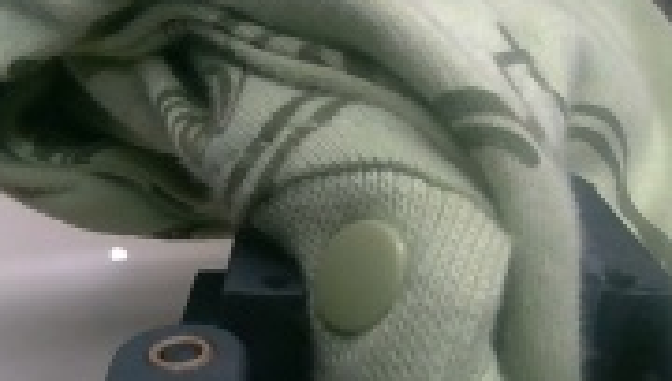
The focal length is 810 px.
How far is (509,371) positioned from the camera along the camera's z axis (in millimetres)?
80

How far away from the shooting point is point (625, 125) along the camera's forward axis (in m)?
0.112

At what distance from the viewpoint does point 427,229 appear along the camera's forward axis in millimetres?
79

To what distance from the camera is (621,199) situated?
102 mm

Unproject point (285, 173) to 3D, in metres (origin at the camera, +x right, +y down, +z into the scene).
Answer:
(-0.005, -0.002, 0.084)

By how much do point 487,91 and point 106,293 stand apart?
0.748 feet

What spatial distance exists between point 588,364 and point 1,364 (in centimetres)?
22.0

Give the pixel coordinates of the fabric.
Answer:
[360, 143]

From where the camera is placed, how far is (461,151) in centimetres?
8.4

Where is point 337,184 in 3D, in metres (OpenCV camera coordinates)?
(0.000, -0.001, 0.082)

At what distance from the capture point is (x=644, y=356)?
0.270 ft

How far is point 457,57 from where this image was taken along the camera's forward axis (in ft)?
0.276

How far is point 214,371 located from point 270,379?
0.011m

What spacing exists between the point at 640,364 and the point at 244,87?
5.0 centimetres

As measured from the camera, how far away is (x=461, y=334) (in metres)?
0.074
